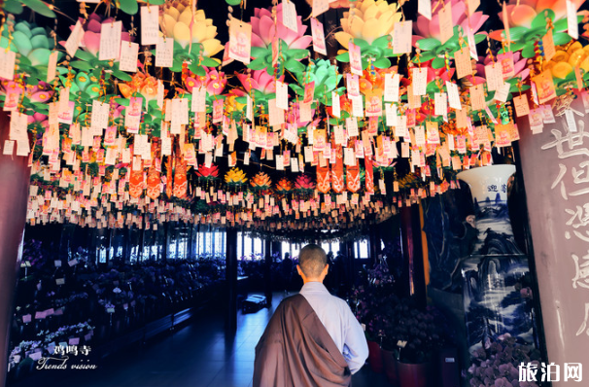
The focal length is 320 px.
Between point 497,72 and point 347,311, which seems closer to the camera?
point 497,72

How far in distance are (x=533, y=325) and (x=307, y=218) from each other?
8.46m

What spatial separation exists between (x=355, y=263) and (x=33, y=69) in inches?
804

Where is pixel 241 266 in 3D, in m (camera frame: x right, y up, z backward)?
(-3.07, -4.25, -18.55)

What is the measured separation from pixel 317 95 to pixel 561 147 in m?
1.64

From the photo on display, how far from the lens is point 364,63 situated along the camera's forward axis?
2.05 meters

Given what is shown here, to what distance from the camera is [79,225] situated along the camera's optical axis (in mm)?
8500

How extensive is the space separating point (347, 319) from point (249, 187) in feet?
13.5

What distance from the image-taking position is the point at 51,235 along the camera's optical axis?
8.61 m

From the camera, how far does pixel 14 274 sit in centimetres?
240

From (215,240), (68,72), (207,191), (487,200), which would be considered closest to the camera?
(68,72)

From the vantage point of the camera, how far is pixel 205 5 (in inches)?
98.2

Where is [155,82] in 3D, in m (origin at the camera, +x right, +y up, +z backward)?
(-0.96, 0.77, -2.22)

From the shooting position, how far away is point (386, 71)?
2.21 metres

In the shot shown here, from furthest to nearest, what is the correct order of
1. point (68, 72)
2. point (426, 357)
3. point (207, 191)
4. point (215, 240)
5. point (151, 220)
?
point (215, 240) → point (151, 220) → point (207, 191) → point (426, 357) → point (68, 72)

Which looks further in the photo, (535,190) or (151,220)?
(151,220)

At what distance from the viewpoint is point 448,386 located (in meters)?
3.66

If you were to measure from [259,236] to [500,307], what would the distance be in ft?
52.8

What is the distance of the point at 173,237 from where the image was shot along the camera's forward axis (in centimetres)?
1205

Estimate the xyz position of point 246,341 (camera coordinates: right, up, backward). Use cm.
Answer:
(-100, -307, -664)

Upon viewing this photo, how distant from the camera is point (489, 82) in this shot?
72.9 inches

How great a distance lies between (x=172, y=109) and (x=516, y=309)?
319 cm

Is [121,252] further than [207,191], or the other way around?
[121,252]
